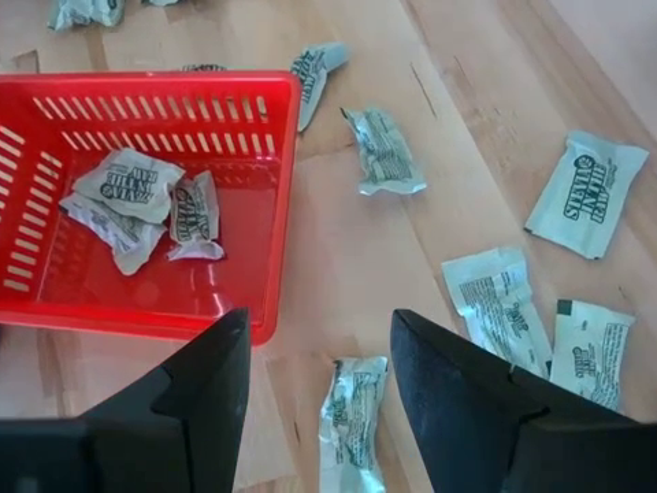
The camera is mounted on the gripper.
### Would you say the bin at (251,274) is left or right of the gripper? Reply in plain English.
Going by the photo, left.

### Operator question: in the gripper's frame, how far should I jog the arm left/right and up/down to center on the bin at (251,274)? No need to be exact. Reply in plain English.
Shift 25 mm left and 29 mm down.

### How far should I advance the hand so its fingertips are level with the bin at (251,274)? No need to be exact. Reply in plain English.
Looks like 102 mm.

